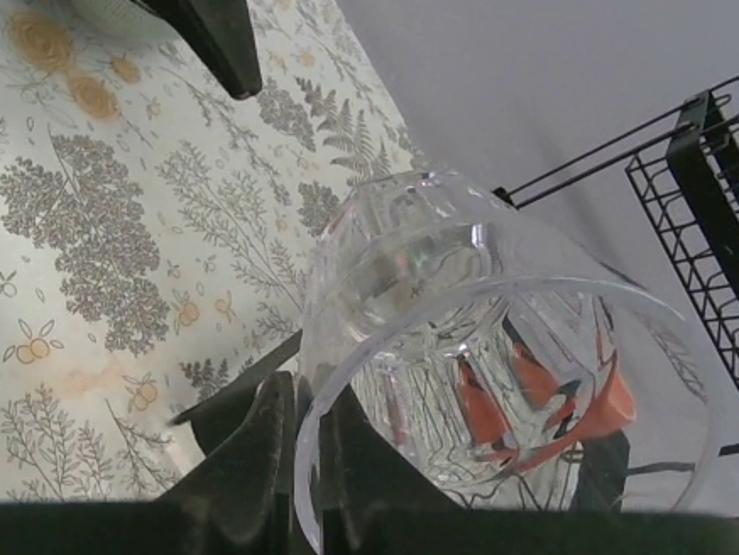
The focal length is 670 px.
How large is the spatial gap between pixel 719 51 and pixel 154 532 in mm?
641

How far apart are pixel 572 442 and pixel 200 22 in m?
0.154

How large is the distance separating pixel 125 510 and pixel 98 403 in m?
0.313

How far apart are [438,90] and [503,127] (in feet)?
0.246

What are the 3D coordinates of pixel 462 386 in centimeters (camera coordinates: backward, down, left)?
(-16.5, 2.7, -2.3)

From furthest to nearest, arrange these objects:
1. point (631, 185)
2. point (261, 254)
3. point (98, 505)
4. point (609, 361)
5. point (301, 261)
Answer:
point (631, 185), point (301, 261), point (261, 254), point (609, 361), point (98, 505)

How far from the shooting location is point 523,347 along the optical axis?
162 mm

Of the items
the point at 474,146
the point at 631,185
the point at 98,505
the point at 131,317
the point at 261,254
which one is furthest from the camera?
the point at 474,146

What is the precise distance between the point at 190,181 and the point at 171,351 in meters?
0.120

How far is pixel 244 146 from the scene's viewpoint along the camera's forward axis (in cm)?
47.8

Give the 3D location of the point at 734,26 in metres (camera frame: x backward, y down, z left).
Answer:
(-0.556, -0.200, -0.290)

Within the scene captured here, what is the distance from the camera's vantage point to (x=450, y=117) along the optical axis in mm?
686

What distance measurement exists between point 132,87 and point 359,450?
0.384 meters

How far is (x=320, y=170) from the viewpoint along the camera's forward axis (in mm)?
540

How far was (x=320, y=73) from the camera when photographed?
597mm

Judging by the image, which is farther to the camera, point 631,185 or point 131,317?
point 631,185

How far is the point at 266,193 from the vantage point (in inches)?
18.81

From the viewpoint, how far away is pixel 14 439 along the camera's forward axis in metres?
0.280

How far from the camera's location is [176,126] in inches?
17.08

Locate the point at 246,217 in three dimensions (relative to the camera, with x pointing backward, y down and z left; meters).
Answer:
(-0.451, -0.041, 0.085)

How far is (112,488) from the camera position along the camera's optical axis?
1.003ft

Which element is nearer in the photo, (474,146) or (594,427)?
(594,427)
